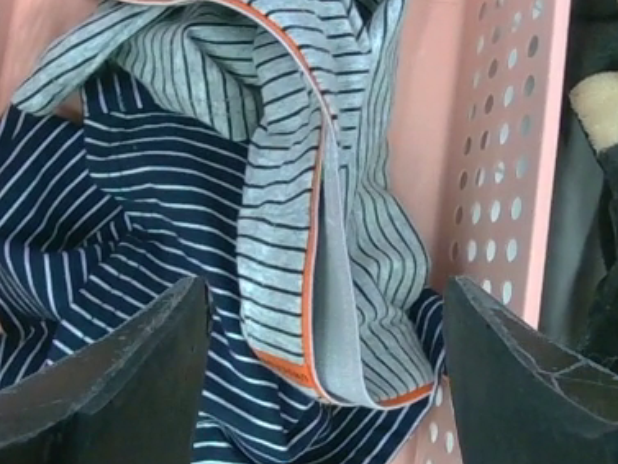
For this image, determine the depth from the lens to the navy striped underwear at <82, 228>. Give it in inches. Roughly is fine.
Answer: About 11 in from the camera.
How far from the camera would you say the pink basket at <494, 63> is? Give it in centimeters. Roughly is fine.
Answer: It's 29 cm away.
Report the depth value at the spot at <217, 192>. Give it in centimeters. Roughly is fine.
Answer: 25 cm or so.
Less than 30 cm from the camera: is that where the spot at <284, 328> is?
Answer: Yes
